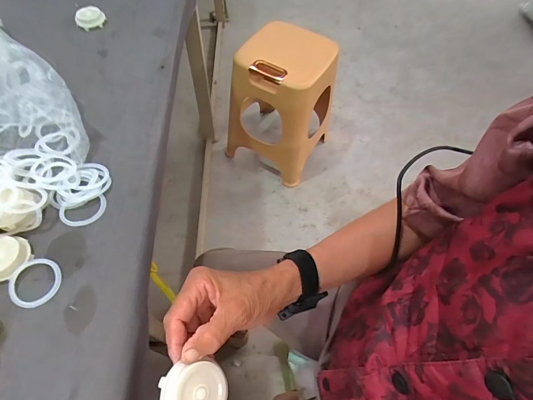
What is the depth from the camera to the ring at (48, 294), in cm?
38.5
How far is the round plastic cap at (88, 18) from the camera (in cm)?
67.8
